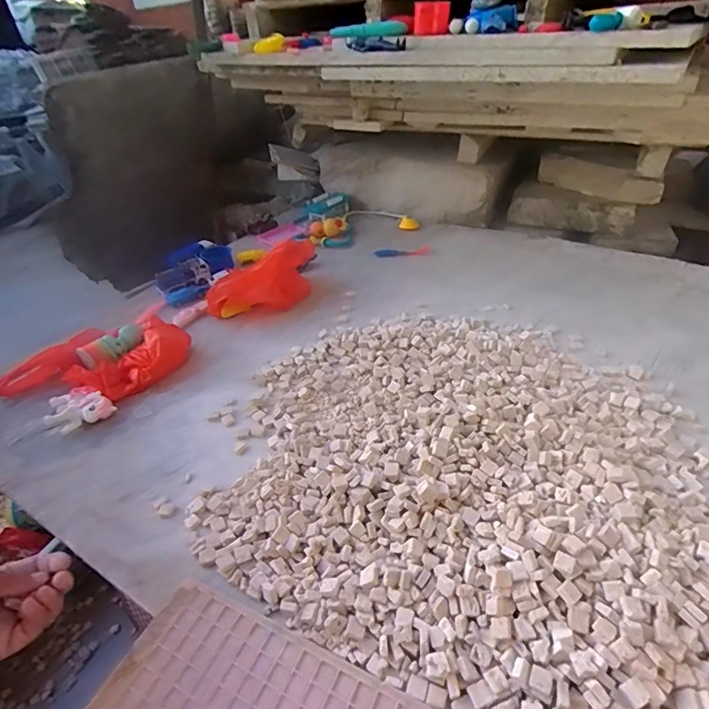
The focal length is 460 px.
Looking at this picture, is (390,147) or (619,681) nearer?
(619,681)

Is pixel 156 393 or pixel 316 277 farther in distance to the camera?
pixel 316 277

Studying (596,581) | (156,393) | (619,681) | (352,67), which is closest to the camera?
(619,681)

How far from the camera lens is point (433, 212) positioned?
1.17 m

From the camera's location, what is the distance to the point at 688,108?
2.702 ft

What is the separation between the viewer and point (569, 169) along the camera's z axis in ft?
3.75

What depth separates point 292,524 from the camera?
48.5 cm

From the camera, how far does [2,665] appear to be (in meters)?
0.85

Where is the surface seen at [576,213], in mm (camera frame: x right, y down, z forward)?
(515, -326, 1072)

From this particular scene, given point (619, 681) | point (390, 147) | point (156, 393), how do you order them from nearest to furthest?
point (619, 681) < point (156, 393) < point (390, 147)

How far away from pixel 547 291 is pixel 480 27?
1.513ft

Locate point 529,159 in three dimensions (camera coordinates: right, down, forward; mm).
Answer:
(447, -500, 1186)

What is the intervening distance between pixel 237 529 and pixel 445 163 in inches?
37.47

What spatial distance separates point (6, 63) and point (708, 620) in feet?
5.56

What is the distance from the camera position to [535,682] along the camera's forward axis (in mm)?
345

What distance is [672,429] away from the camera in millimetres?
551

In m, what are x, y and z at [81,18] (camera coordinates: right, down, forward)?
(-0.738, -0.907, 1.251)

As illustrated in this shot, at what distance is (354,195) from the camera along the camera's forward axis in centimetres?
121.6

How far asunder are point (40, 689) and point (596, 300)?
46.41 inches

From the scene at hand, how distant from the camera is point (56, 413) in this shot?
0.65 m

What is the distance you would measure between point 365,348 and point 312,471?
24.3 centimetres

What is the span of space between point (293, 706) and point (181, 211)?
1394mm

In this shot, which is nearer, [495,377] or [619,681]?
[619,681]
